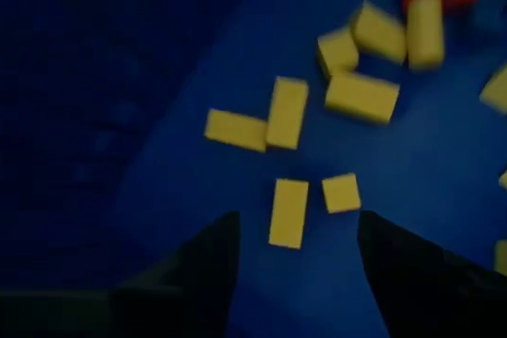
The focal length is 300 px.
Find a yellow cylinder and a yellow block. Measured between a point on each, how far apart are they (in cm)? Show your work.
Yellow cylinder: pixel (426, 43), depth ≈ 27.1 cm
Yellow block: pixel (290, 90), depth ≈ 28.3 cm
Gap in the image plane ≈ 12.9 cm
Depth gap = 28.3 - 27.1 = 1.2 cm
Total distance = sqrt(gap in the image plane^2 + depth gap^2) = sqrt(12.9^2 + 1.2^2) = 13.0 cm
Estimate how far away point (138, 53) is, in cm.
23.2
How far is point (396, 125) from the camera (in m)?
0.299
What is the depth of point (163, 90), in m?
0.289
